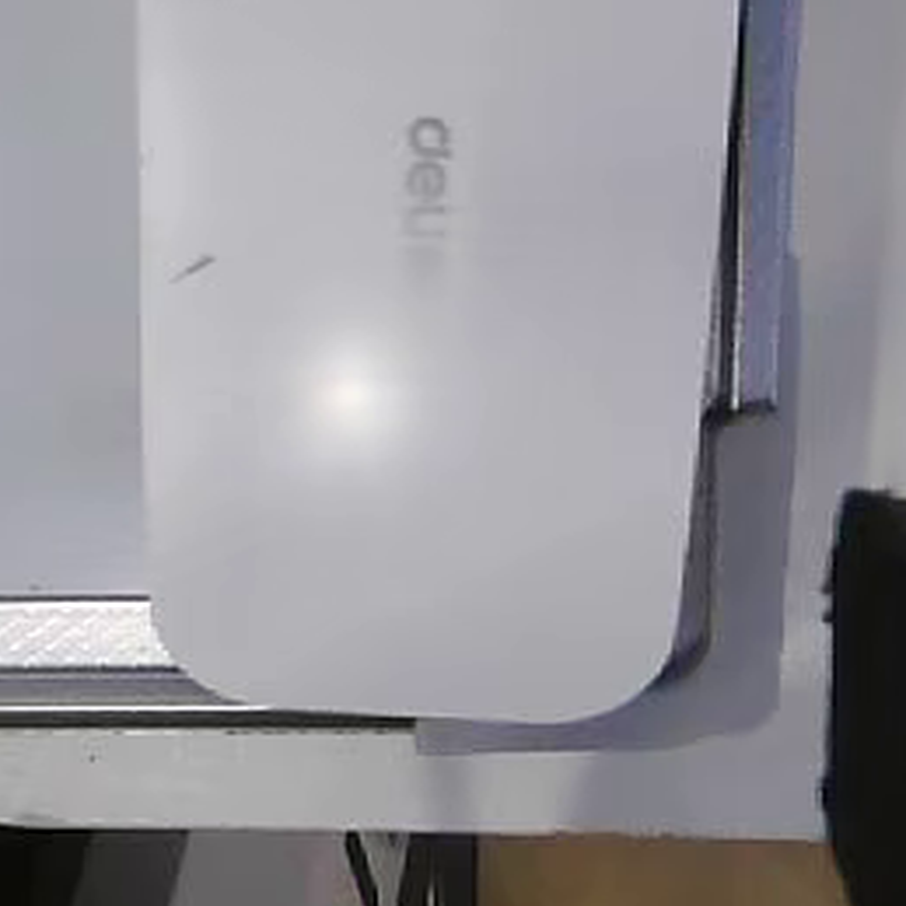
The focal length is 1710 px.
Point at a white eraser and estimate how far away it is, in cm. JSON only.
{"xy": [446, 106], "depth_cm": 17.5}
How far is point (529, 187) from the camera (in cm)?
17.7
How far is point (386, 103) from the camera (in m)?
0.175
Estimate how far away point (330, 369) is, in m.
0.184
